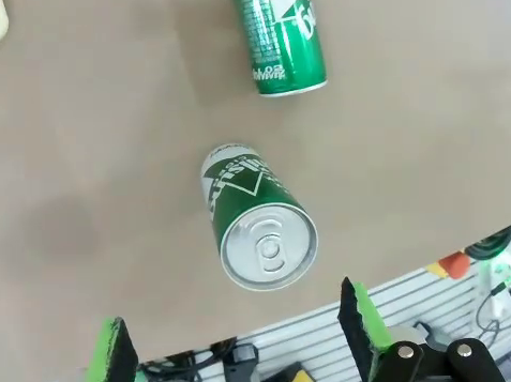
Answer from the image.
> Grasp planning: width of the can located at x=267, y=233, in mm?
48 mm
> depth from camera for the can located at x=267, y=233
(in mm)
191 mm
